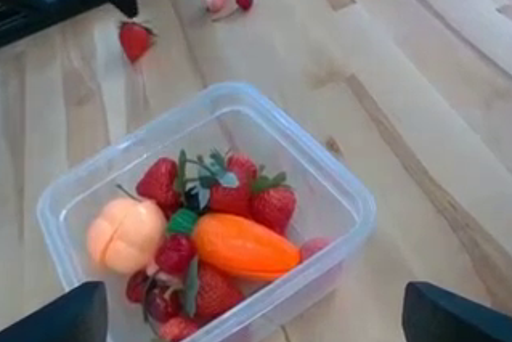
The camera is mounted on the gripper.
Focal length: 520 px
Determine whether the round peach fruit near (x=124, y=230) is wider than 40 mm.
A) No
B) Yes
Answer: B
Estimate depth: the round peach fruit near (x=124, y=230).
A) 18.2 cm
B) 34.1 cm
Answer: B
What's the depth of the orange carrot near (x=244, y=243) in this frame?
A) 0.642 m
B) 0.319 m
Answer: B
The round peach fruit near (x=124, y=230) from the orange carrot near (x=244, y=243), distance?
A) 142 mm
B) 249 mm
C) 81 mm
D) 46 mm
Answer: C
